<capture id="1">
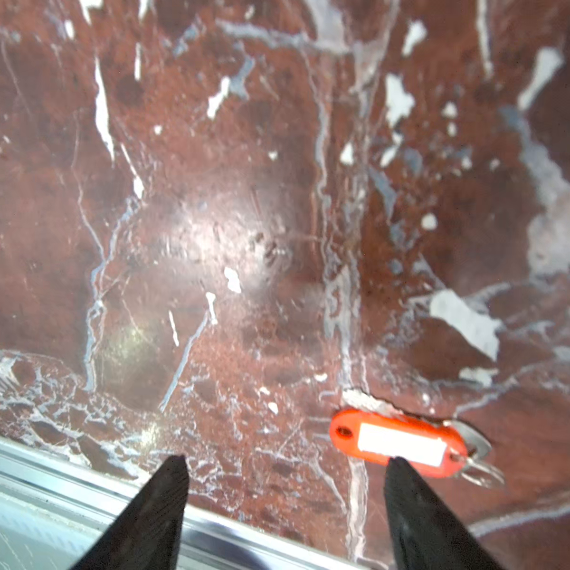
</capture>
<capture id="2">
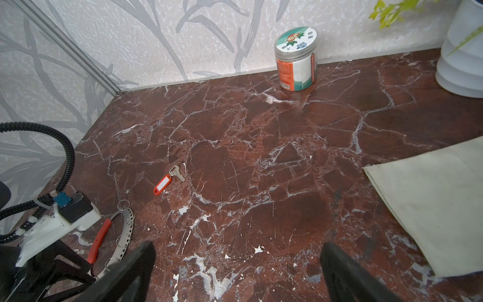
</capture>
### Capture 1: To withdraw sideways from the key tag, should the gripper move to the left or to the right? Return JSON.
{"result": "left"}

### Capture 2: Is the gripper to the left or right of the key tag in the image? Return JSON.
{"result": "right"}

